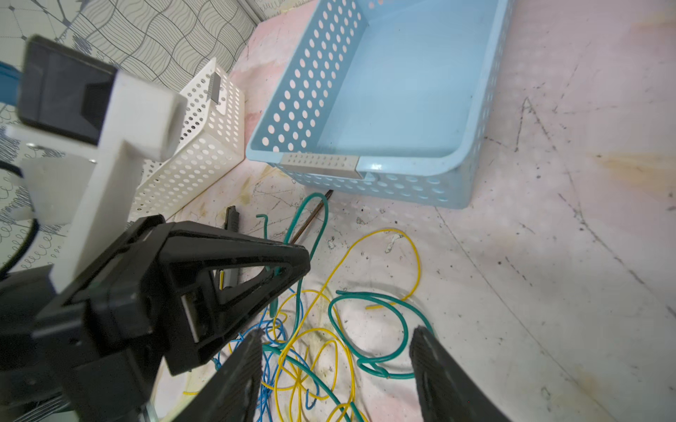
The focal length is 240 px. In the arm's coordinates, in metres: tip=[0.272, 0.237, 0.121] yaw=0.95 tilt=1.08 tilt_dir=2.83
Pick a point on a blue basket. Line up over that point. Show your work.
Blue basket: at (376, 129)
Going straight down, the gripper lands at: (408, 349)
Gap right in the picture ≈ -0.003 m
Gap up in the picture ≈ 0.204 m
Picture right, in the arm's axes = (cos(yaw), sin(yaw)) = (cos(0.95), sin(0.95)) = (0.582, 0.813)
Picture up, in the arm's axes = (-sin(yaw), cos(yaw)) = (-0.813, 0.582)
Move = gap right × picture right + gap up × picture up = -0.003 × (0.582, 0.813) + 0.204 × (-0.813, 0.582) = (-0.168, 0.116) m
Target = tip + move = (0.272, 0.237) + (-0.168, 0.116) = (0.104, 0.353) m
Length of the move = √((-0.168)² + 0.116²) = 0.204 m
Lined up before moving (within 0.02 m)? 0.204 ≥ 0.02, so no
